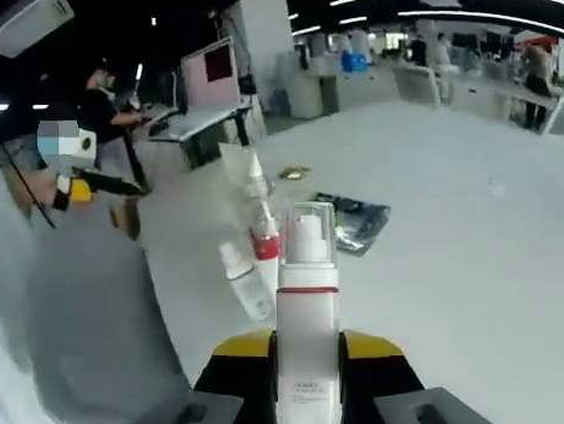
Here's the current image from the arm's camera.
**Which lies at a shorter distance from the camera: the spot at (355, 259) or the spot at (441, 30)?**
I'd say the spot at (355, 259).

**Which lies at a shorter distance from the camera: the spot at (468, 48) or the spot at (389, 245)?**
I'd say the spot at (389, 245).

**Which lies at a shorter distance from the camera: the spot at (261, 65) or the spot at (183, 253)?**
I'd say the spot at (183, 253).

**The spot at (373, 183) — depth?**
Around 47.8 centimeters.

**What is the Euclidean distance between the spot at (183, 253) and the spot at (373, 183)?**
38.3 centimeters

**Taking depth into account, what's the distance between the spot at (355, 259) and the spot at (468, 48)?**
Estimated: 559.3 centimeters.

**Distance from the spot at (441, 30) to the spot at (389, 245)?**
That's roughly 569.8 centimeters.

